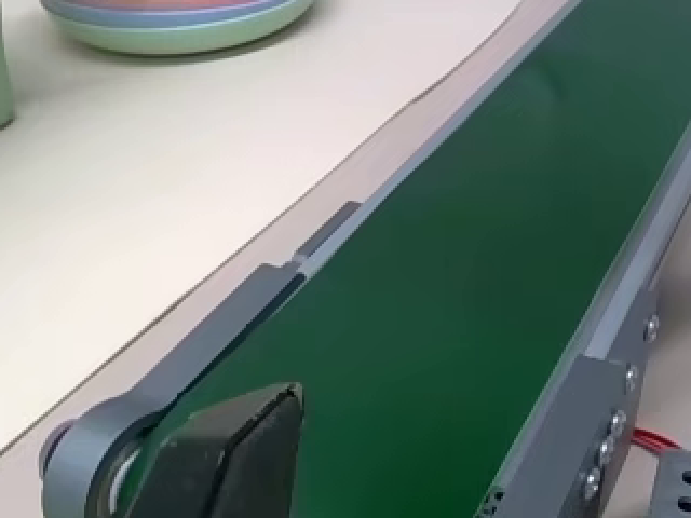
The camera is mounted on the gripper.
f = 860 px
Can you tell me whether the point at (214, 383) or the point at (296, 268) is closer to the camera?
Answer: The point at (214, 383).
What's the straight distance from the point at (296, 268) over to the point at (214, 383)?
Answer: 0.051m.
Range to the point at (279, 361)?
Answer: 0.216m.
